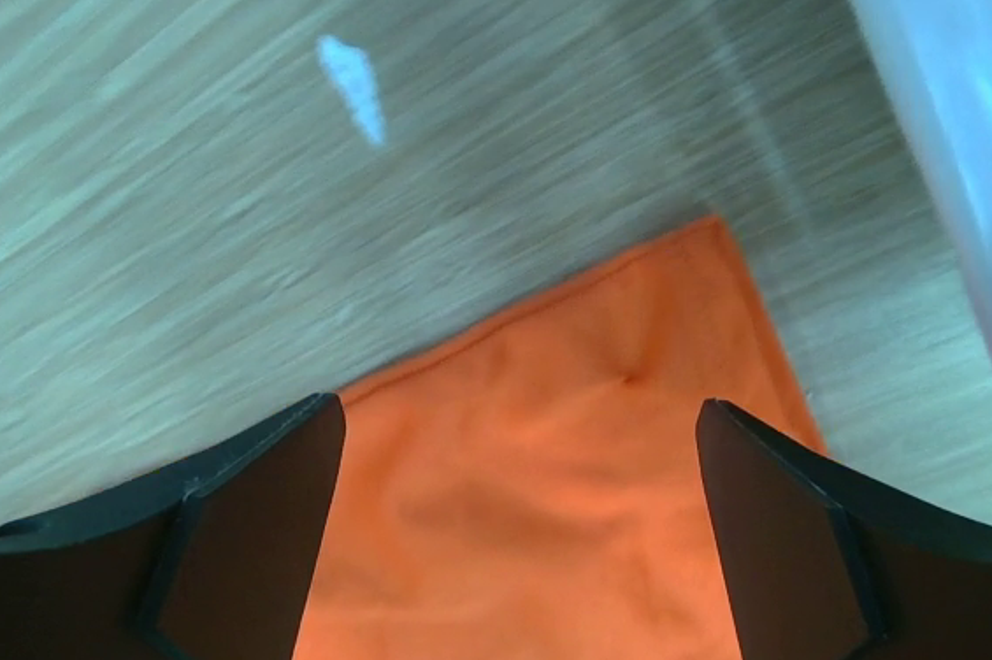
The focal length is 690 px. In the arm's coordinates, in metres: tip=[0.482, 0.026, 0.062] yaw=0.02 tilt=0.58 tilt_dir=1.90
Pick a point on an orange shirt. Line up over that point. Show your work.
Orange shirt: pixel (543, 599)
Where the gripper would land: (547, 351)
Error right in the image ≈ -0.001 m
Error up in the image ≈ -0.085 m
Image right, in the arm's axes = (cos(yaw), sin(yaw)) = (cos(0.02), sin(0.02)) = (1.000, 0.020)
Image up, in the arm's axes = (-sin(yaw), cos(yaw)) = (-0.020, 1.000)
Move = error right · image right + error up · image up = -0.001 · (1.000, 0.020) + (-0.085) · (-0.020, 1.000) = (0.001, -0.085) m
New position = tip + move = (0.482, 0.026) + (0.001, -0.085) = (0.483, -0.059) m
Length of the move = √(0.001² + (-0.085)²) = 0.085 m
Lined up before moving (within 0.02 m)? 0.085 ≥ 0.02, so no
